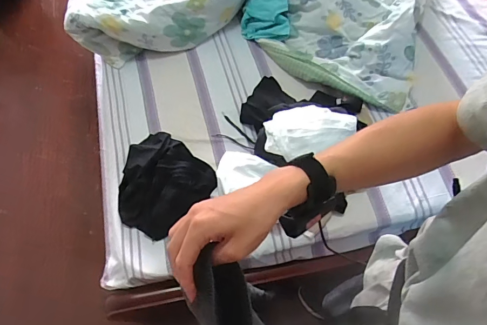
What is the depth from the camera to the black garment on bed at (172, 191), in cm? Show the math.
Edges: (188, 149), (124, 225)
Real span parallel to the image plane: about 32.4 cm
Span in pixels = sqrt((188 - 124)^2 + (225 - 149)^2) = 99 px
Focal length: about 370 px
Distance = focal length * real span / span in pixels = 370 * 32.4 / 99 = 121.1 cm
